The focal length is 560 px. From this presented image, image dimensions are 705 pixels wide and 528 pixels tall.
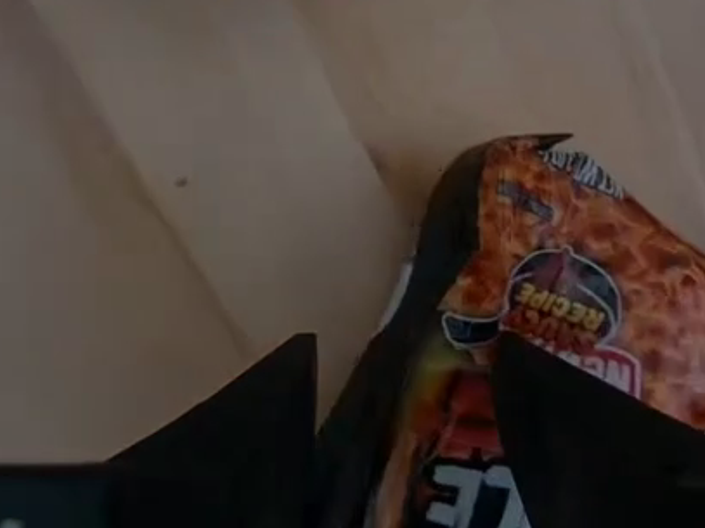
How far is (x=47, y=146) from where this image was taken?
113 mm

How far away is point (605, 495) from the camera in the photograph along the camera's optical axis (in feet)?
0.215

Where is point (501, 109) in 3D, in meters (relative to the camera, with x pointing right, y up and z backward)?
(0.039, 0.041, -0.147)

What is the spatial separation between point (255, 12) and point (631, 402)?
108 mm

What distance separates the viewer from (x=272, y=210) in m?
0.129

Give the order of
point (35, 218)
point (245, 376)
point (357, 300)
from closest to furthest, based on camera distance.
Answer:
point (245, 376) < point (35, 218) < point (357, 300)

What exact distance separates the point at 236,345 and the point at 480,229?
6.1 cm

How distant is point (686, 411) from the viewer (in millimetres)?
115

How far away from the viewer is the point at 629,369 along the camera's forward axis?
110 mm

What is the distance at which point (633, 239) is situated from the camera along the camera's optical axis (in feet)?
0.369

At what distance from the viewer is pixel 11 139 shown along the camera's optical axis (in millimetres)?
110

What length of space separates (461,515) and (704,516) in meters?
0.059

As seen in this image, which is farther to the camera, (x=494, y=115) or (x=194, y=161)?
(x=494, y=115)

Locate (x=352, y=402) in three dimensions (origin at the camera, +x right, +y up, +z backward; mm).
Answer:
(0, -27, -108)

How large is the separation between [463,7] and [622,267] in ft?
0.254

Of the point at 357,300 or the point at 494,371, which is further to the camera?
the point at 357,300

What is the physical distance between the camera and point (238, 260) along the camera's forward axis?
0.415 ft

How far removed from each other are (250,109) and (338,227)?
0.033 metres

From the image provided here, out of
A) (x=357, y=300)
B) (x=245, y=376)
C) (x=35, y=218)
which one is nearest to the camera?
(x=245, y=376)

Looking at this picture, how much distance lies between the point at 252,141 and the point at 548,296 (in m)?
0.072

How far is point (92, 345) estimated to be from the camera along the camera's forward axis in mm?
117

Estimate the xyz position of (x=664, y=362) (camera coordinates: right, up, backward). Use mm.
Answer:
(64, -20, -113)

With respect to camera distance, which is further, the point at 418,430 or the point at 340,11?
the point at 340,11
